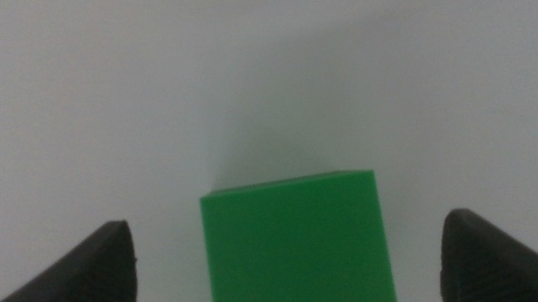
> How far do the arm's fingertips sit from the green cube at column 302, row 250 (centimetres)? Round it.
2 cm
